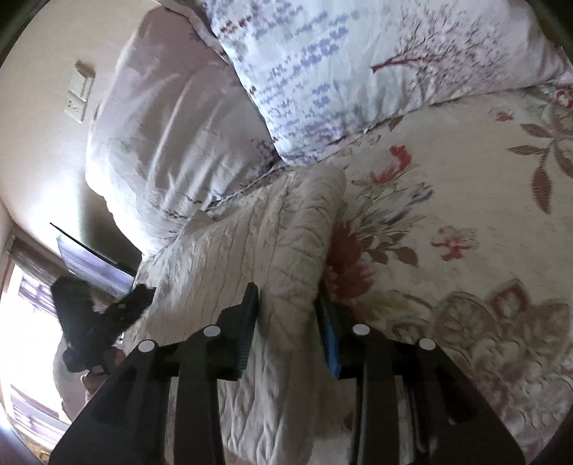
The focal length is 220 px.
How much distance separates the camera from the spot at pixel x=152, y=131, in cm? 25.0 centimetres
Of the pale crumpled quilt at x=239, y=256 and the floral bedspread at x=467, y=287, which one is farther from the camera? the pale crumpled quilt
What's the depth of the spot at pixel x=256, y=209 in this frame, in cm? 17.7 centimetres
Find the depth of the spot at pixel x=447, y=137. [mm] 137 millimetres
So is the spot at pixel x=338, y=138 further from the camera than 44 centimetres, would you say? no
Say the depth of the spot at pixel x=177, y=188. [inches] 12.4 inches
